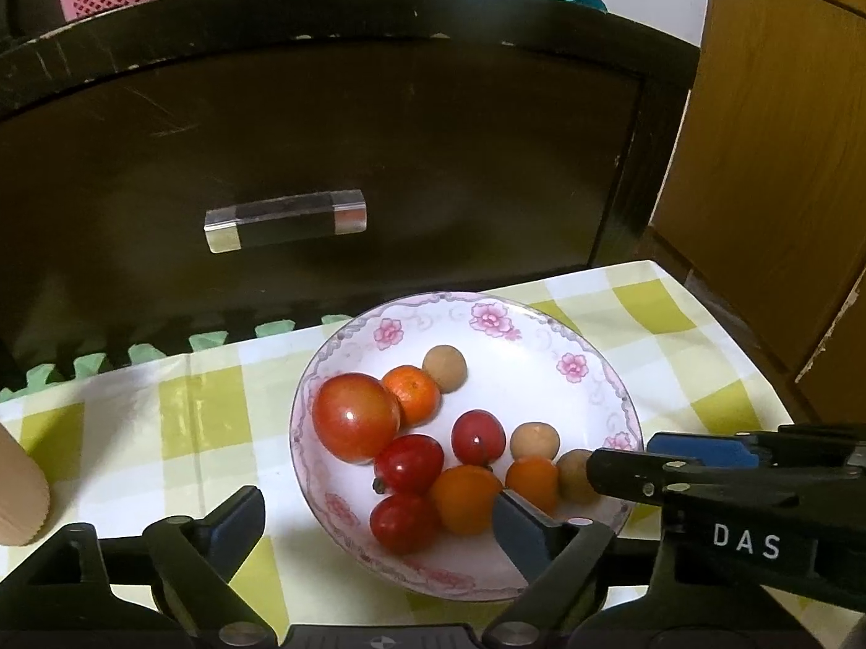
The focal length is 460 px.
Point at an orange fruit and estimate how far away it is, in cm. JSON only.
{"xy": [465, 499], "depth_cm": 19.4}
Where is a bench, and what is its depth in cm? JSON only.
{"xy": [148, 418], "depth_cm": 25.0}
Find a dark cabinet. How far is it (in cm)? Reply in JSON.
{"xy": [284, 159], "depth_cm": 21.8}
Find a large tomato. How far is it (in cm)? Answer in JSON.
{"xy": [357, 416], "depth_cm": 20.5}
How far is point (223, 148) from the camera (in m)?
0.205
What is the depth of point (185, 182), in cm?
21.3
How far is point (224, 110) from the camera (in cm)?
18.9
